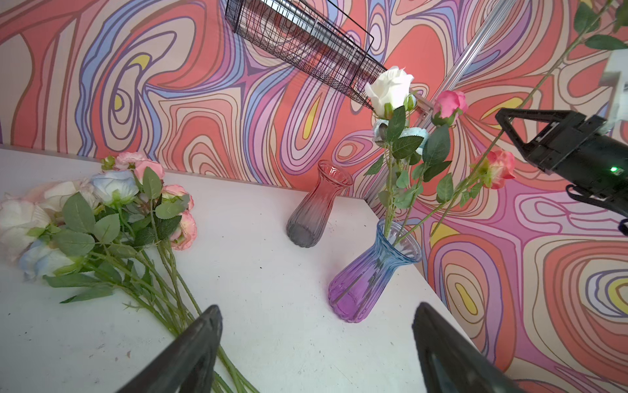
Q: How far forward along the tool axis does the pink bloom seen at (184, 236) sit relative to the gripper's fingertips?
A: about 289 millimeters
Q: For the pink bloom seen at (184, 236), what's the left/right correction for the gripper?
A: left 254 millimeters
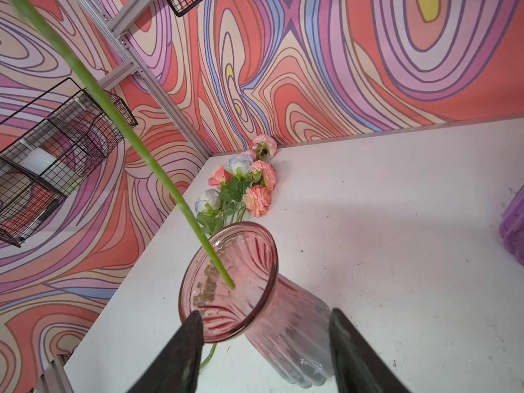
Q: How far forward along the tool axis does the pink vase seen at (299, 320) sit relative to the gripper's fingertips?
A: about 82 millimeters
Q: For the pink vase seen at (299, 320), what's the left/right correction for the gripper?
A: right 40 millimeters
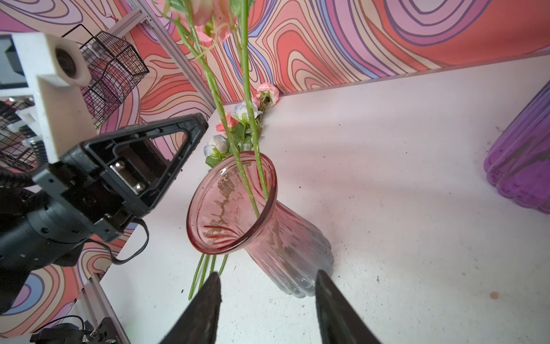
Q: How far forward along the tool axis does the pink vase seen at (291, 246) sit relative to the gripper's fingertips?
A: about 92 millimeters
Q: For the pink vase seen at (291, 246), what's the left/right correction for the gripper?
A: right 32 millimeters
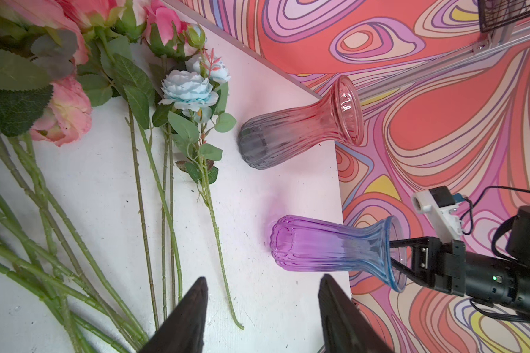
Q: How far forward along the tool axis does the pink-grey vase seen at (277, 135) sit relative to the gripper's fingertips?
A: about 277 millimeters
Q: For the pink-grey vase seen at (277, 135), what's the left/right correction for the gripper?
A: right 30 millimeters
